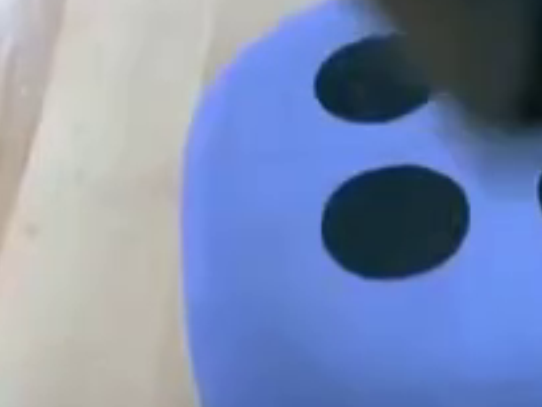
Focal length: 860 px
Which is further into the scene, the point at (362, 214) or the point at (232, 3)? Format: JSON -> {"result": "point at (232, 3)"}
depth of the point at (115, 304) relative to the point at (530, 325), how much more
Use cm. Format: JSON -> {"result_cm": 11.3}
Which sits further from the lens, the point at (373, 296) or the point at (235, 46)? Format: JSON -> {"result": "point at (235, 46)"}
